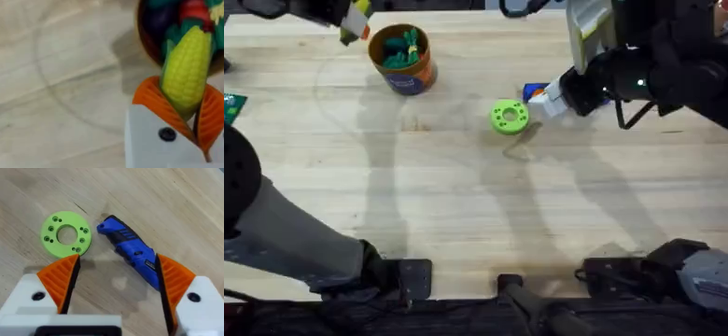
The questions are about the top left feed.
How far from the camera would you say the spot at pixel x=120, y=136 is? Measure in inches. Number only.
15.2
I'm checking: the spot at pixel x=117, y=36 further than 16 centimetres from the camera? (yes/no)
Yes.
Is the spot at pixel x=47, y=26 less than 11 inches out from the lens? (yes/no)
No.
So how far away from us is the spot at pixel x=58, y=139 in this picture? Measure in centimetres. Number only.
39.9
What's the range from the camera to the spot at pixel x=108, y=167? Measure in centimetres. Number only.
39.6
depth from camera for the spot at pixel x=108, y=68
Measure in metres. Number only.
0.371
